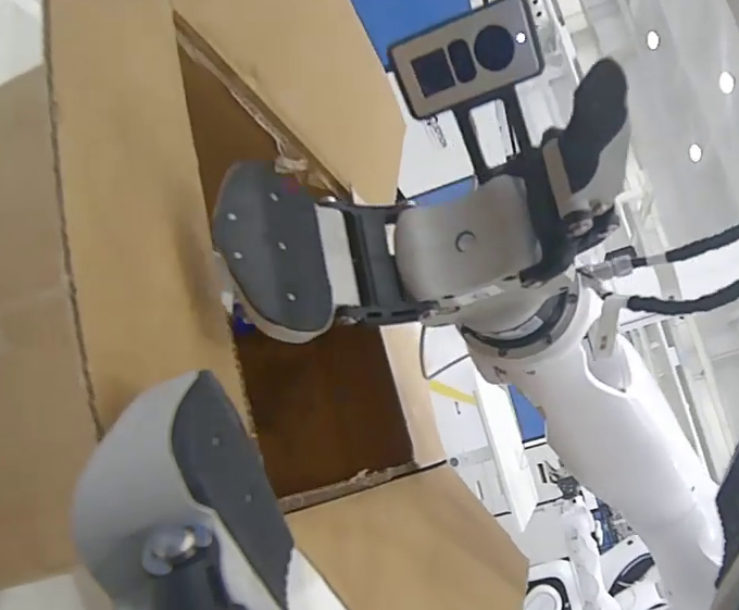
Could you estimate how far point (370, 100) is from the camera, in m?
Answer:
About 0.463 m.
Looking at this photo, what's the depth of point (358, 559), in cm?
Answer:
About 21.8 cm.
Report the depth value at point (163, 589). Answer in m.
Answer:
About 0.072 m.
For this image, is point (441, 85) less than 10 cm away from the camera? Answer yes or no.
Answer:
No.
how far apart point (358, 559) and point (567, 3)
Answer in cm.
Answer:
About 777.2 cm.
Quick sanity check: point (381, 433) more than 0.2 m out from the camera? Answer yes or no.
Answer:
Yes.
